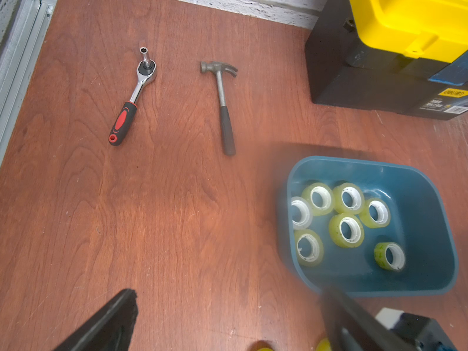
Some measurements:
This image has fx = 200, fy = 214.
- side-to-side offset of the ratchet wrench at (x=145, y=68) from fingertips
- 0.141 m to the left to line up with the ratchet wrench at (x=145, y=68).
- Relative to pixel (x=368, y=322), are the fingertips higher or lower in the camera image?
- The fingertips are higher in the camera image.
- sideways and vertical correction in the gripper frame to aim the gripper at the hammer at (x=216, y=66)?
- In the gripper's own frame, pointing the fingers straight at the hammer at (x=216, y=66) calls for a shift of 0.026 m to the left and 0.099 m up.
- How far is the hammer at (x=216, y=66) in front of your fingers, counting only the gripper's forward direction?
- Looks like 0.339 m.
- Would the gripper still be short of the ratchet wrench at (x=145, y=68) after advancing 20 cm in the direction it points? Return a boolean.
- True
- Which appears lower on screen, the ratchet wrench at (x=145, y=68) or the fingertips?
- In the shot, the fingertips appear lower than the ratchet wrench at (x=145, y=68).
